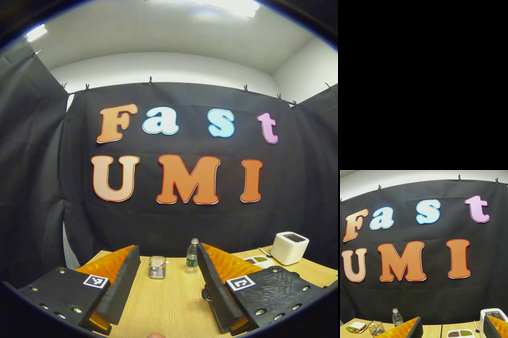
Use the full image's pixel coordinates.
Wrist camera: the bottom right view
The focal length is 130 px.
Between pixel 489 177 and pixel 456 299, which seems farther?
pixel 489 177

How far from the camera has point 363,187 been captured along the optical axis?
1216 mm

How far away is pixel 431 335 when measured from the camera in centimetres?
63.4

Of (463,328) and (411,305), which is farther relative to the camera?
(411,305)

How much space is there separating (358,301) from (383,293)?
0.307 metres

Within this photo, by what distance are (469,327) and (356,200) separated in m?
1.684

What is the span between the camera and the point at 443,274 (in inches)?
34.93

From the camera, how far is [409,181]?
1162mm

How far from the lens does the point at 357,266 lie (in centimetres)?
99.3

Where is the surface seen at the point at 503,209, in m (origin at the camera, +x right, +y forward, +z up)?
(0.677, 0.904, 0.468)

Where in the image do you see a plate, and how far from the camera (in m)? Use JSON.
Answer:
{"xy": [363, 329], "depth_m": 0.683}

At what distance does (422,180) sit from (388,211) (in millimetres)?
538

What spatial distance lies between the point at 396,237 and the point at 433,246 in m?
0.299

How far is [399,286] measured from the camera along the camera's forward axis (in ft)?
3.021

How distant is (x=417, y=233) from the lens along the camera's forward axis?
0.965 m

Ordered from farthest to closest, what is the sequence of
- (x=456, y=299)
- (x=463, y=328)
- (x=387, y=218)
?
(x=387, y=218)
(x=456, y=299)
(x=463, y=328)

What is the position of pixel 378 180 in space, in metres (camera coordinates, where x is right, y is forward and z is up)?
(-0.613, 1.217, 0.997)

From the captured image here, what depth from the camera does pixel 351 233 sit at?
1.048 meters
